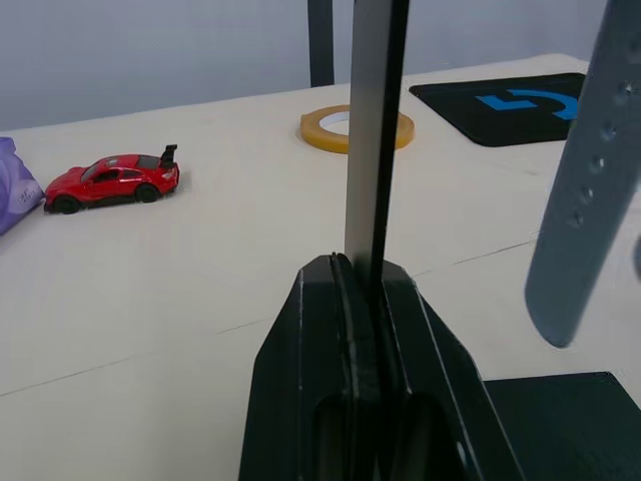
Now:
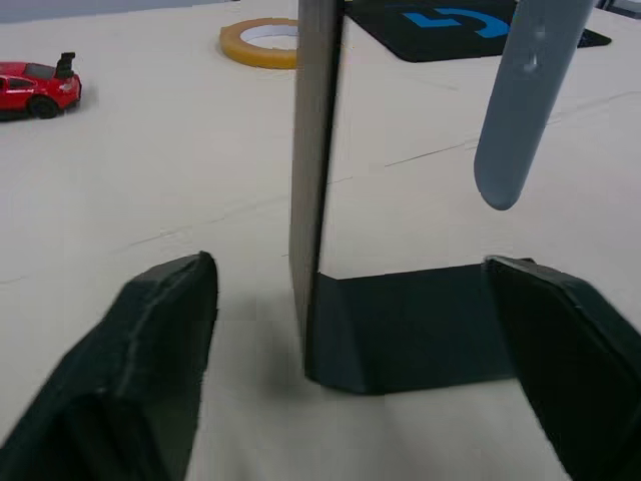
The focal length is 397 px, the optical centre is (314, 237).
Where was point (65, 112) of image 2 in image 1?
[164, 197]
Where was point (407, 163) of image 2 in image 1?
[484, 258]
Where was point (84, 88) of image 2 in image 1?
[181, 174]
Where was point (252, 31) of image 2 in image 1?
[331, 117]
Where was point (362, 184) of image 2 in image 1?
[436, 280]
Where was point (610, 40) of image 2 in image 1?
out of view
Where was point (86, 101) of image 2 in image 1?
[182, 185]
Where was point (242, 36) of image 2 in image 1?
[321, 123]
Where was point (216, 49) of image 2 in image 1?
[297, 136]
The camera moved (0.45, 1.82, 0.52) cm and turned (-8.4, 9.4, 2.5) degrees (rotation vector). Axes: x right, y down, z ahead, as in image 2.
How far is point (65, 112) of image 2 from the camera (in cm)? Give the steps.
Same point in image 1: (164, 197)
Lens distortion: small
With the camera's turn undone = (164, 197) rotated by (8.4, -9.4, -2.5) degrees = (75, 140)
Disparity in y = 140 - 112 = 28 px
Pixels from centre = 140 - 237 = -97 px
Depth = (focal length · move down - pixels from centre · move ahead) / disparity = (397 · 1.82 - (-97) · 0.52) / 28 = (722.54 - (-50.44)) / 28 = 772.98 / 28 = 27.6 cm
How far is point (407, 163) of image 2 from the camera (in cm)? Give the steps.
Same point in image 1: (484, 258)
Lens distortion: small
With the camera's turn undone = (484, 258) rotated by (8.4, -9.4, -2.5) degrees = (411, 194)
Disparity in y = 194 - 163 = 31 px
Pixels from centre = 194 - 237 = -43 px
Depth = (focal length · move down - pixels from centre · move ahead) / disparity = (397 · 1.82 - (-43) · 0.52) / 31 = (722.54 - (-22.36)) / 31 = 744.9 / 31 = 24.0 cm
